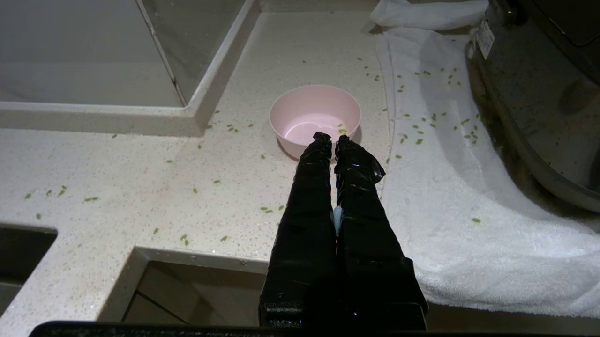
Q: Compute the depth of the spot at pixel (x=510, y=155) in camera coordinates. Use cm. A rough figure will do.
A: 34 cm
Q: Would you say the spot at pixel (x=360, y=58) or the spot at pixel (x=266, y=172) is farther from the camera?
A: the spot at pixel (x=360, y=58)
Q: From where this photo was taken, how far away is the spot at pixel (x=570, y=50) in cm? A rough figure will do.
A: 24 cm
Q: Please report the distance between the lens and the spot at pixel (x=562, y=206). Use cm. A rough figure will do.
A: 30 cm
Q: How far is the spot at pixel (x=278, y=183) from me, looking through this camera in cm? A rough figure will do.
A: 33 cm
